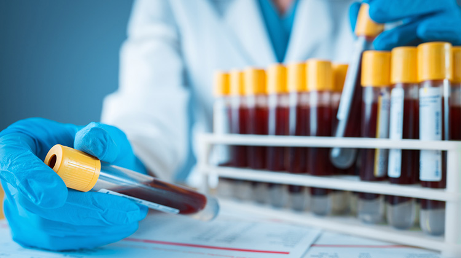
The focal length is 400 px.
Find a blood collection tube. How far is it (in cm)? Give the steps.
Pixel: (434, 125)
Edges: (432, 234), (436, 42)
Size in the image = √((436 − 432)² + (234 − 42)²) = 192 px
Real size ≈ 10.1 cm
Depth = focal length × real size / size in the image = 400 × 10.1 / 192 = 21.0 cm
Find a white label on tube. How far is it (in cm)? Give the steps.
Pixel: (430, 132)
Edges: (430, 88), (430, 180)
Size in the image = 180 − 88 = 92 px
Real size ≈ 4.9 cm
Depth = focal length × real size / size in the image = 400 × 4.9 / 92 = 21.3 cm
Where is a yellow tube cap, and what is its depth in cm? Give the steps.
Pixel: (74, 167)
Edges: (48, 152), (96, 180)
Size in the image = √((96 − 48)² + (180 − 152)²) = 56 px
Real size ≈ 2.6 cm
Depth = focal length × real size / size in the image = 400 × 2.6 / 56 = 18.6 cm
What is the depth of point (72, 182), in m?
0.18
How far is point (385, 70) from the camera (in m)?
0.23
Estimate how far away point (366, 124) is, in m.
0.24
